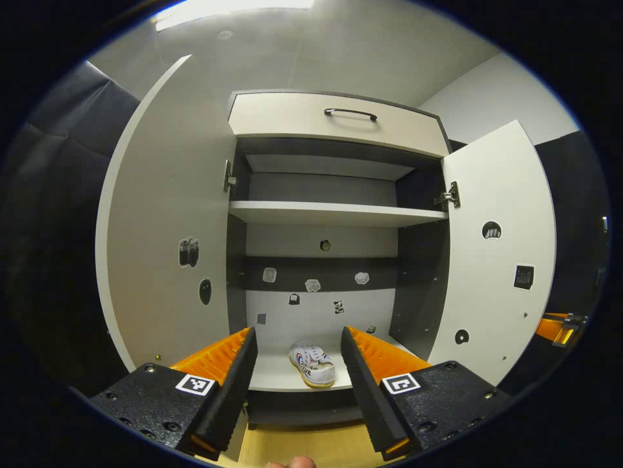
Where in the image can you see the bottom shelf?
[273, 374]

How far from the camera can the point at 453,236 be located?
40.4cm

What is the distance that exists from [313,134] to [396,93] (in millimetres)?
2055

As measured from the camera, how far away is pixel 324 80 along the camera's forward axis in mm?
1518

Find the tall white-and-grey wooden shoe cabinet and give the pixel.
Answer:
[331, 214]

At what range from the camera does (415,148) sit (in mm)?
428

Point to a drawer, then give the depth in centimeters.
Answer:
[331,120], 42.6 centimeters

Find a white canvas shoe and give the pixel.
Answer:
[313, 364]

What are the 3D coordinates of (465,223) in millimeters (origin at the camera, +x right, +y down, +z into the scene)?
(340, -26, 365)

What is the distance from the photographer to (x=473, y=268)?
32.7cm

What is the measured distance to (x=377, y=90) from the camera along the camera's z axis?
159.1 cm

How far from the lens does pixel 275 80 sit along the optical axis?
1.504 meters

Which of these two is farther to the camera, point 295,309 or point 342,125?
point 295,309

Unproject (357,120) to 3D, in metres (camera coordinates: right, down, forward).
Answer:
(0.118, -0.314, 0.431)

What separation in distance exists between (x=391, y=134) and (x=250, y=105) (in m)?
0.364

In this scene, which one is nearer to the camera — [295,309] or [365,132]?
[365,132]

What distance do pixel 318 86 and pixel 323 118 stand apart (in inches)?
72.16

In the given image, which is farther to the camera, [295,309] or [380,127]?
[295,309]

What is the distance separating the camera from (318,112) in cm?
42.8

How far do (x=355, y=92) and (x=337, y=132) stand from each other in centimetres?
194.6

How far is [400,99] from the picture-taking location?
64.94 inches
